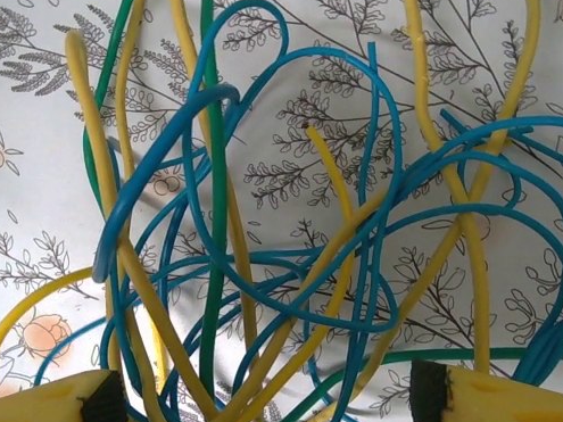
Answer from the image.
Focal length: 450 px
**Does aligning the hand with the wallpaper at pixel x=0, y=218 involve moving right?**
no

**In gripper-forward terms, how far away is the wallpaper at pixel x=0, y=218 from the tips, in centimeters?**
7.2cm

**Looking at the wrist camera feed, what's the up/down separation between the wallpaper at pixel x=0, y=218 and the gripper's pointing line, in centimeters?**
0.6cm up

